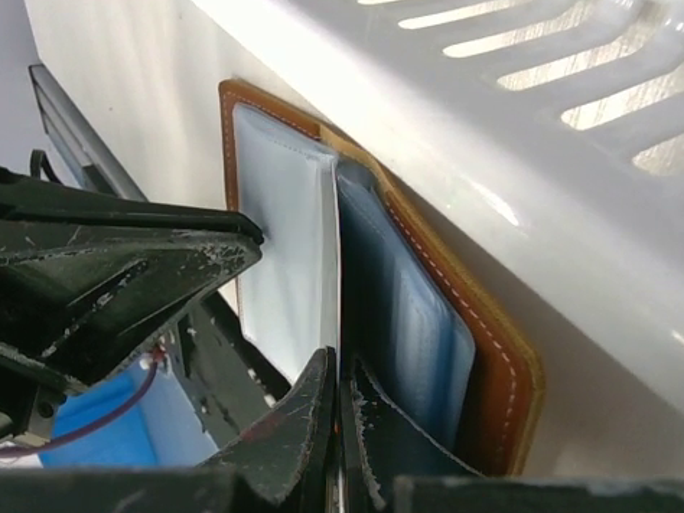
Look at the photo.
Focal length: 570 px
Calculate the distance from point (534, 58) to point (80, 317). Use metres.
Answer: 0.164 metres
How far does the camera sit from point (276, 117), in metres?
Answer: 0.169 metres
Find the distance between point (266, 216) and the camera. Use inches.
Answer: 7.4 inches
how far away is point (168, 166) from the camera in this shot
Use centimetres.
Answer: 29.3 centimetres
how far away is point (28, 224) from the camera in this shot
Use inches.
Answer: 6.7 inches
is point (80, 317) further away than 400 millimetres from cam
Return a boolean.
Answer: False
